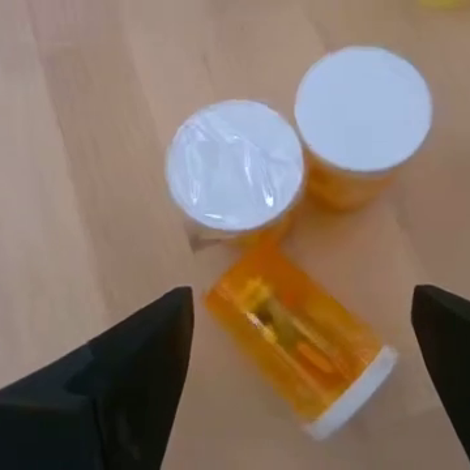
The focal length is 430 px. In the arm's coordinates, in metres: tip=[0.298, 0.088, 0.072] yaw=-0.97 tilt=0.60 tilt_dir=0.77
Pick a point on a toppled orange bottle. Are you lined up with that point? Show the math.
Toppled orange bottle: at (299, 336)
Spot straight below the gripper: (311, 315)
Gap right in the picture ≈ -0.004 m
Gap up in the picture ≈ -0.008 m
Picture right, in the arm's axes = (cos(yaw), sin(yaw)) = (cos(-0.97), sin(-0.97)) = (0.565, -0.825)
Picture up, in the arm's axes = (-sin(yaw), cos(yaw)) = (0.825, 0.565)
Move = gap right * picture right + gap up * picture up = -0.004 * (0.565, -0.825) + (-0.008) * (0.825, 0.565) = (-0.009, -0.001) m
New position = tip + move = (0.298, 0.088) + (-0.009, -0.001) = (0.289, 0.087) m
Distance to move = sqrt((-0.009)^2 + (-0.001)^2) = 0.009 m
Lined up (within 0.02 m)? 0.009 < 0.02, so yes
